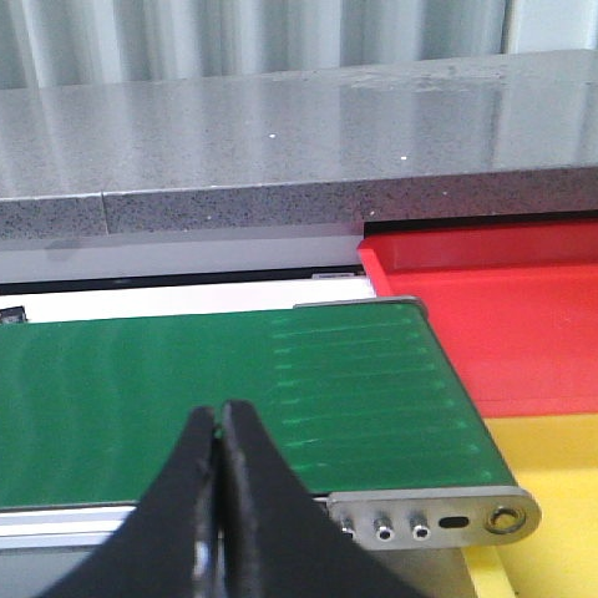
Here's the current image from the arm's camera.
### Estimate how far from the lens the yellow tray seen at (563,457) is.
1: 13.0 inches 2: 21.4 inches 3: 35.3 inches 4: 58.1 inches
1

### How far does the arm still need to advance before the fingertips are even with the red tray seen at (522,298)?
1: 6.6 inches 2: 14.3 inches 3: 3.1 inches
2

### Give the horizontal offset in the image from the fingertips to the red tray seen at (522,298).
1: left by 9.4 inches 2: right by 9.4 inches
2

